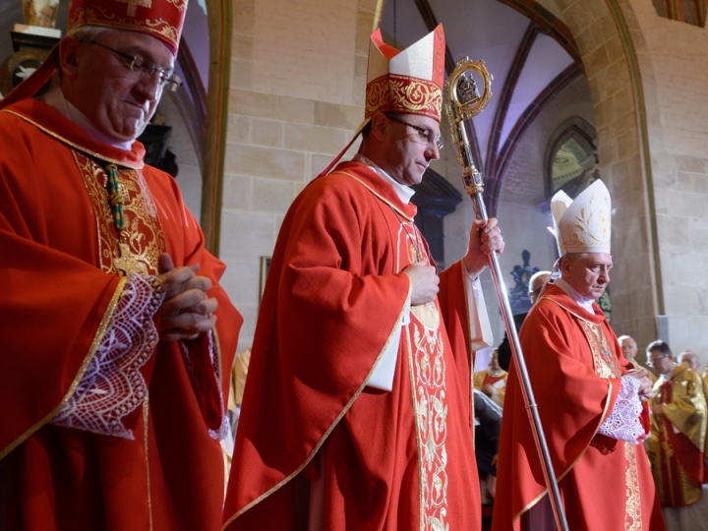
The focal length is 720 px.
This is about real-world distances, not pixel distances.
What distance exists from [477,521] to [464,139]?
49.2 inches

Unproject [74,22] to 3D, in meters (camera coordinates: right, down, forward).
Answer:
(-0.63, -0.55, 1.65)

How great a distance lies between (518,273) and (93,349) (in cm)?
1450

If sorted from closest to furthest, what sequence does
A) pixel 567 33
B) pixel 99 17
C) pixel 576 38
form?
1. pixel 99 17
2. pixel 576 38
3. pixel 567 33

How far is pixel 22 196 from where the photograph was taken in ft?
4.54

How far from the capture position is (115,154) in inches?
64.2

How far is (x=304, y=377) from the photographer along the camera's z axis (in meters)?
1.72

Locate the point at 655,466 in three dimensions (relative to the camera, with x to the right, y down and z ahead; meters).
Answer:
(2.40, 1.60, 5.66)

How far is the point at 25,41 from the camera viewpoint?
5.20m

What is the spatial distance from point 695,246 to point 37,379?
771 cm

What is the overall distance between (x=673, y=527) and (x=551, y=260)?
10613 mm

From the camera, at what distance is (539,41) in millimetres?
13408

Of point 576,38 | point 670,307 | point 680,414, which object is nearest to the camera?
point 680,414

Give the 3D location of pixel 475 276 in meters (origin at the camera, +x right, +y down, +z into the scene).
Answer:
(0.39, 0.04, 2.31)

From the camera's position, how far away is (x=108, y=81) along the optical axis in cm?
156

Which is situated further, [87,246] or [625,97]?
[625,97]

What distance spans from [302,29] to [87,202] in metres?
5.08

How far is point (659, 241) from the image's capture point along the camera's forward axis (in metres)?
7.49

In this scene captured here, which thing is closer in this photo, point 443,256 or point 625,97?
point 625,97

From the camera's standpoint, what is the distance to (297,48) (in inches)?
244

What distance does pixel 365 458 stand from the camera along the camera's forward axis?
1703 millimetres

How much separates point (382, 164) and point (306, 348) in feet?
2.34
